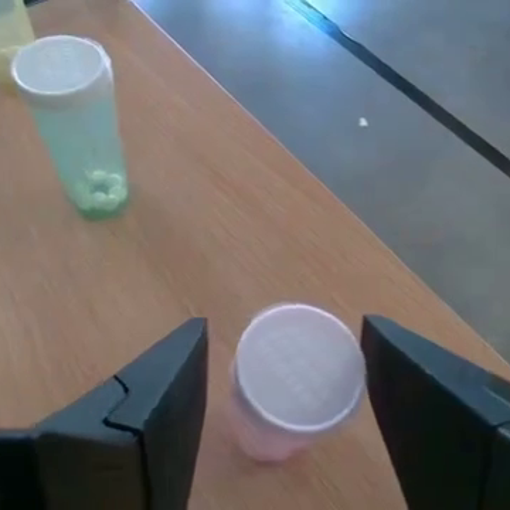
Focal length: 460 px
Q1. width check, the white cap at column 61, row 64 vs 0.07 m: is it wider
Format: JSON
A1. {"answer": false}

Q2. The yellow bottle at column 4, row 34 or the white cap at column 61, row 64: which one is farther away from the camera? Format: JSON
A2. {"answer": "yellow bottle"}

